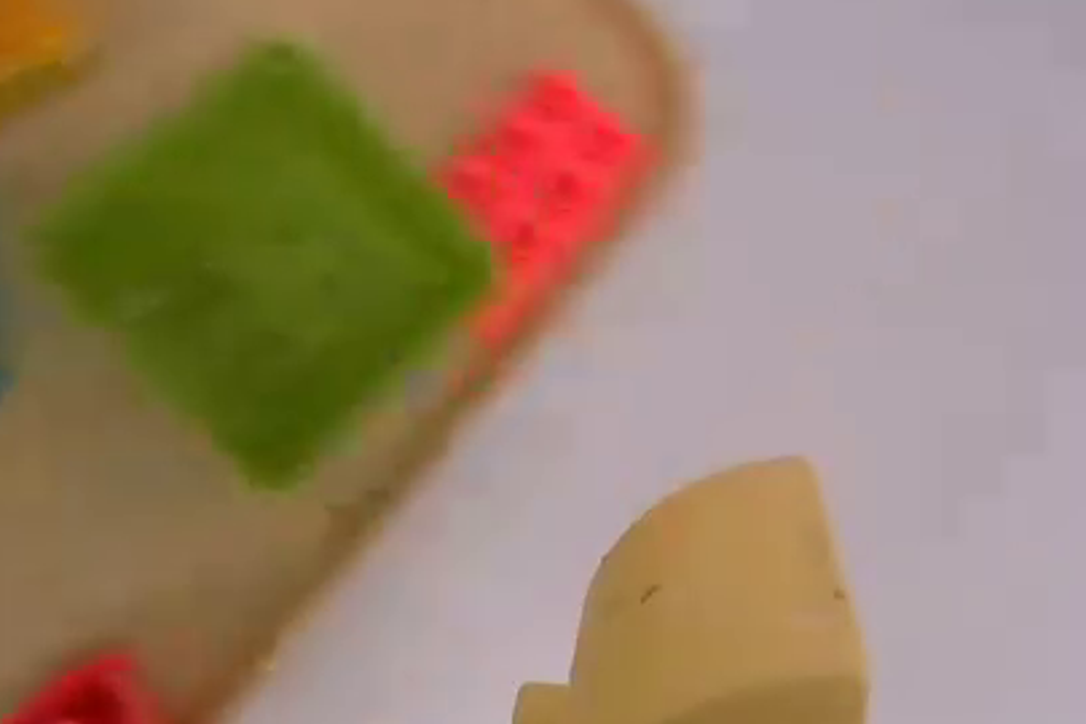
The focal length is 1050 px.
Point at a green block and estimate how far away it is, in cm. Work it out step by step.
Location: (264, 250)
Edge pixels: (148, 133), (387, 383)
Apparent size = √((387 − 148)² + (383 − 133)²) = 346 px
Actual size ≈ 6.1 cm
Distance = focal length × actual size ÷ apparent size = 1050 × 6.1 ÷ 346 = 18.5 cm
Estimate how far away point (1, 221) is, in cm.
21.4
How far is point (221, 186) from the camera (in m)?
0.192
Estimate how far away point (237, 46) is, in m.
0.232
